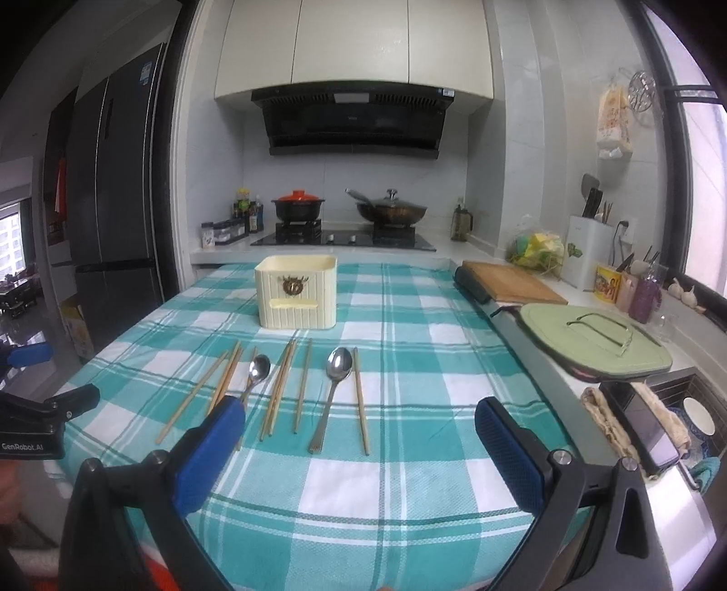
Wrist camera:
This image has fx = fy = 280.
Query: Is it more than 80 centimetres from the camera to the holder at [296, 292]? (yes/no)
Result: no
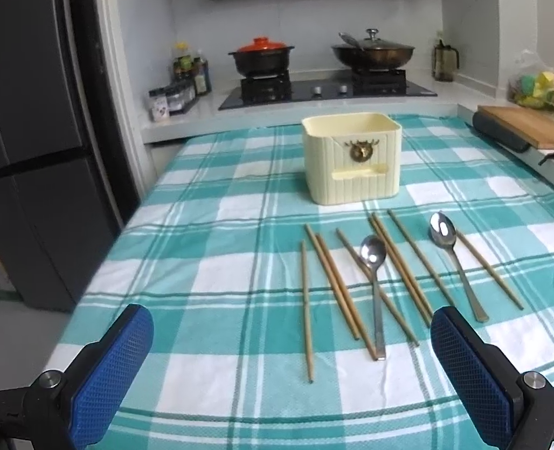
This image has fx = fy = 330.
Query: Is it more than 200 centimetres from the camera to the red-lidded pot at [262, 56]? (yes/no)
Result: no
